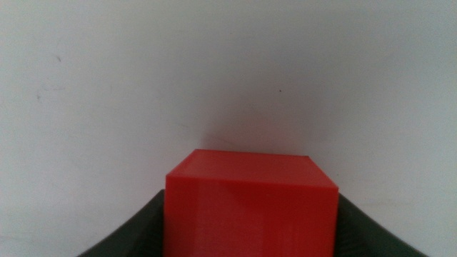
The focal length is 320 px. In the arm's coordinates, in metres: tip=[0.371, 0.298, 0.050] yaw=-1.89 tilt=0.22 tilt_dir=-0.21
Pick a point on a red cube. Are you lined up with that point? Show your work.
Red cube: pixel (250, 208)
Going straight down, the gripper lands at: (243, 217)
Offset right in the picture ≈ 0.001 m
Offset up in the picture ≈ 0.013 m
Picture right, in the arm's axes = (cos(yaw), sin(yaw)) = (cos(-1.89), sin(-1.89)) = (-0.314, -0.949)
Picture up, in the arm's axes = (-sin(yaw), cos(yaw)) = (0.949, -0.314)
Move = offset right × picture right + offset up × picture up = 0.001 × (-0.314, -0.949) + 0.013 × (0.949, -0.314) = (0.012, -0.005) m
Target = tip + move = (0.371, 0.298) + (0.012, -0.005) = (0.383, 0.293) m
Distance to move = √(0.012² + (-0.005)²) = 0.013 m
Lined up (within 0.02 m)? 0.013 < 0.02, so yes
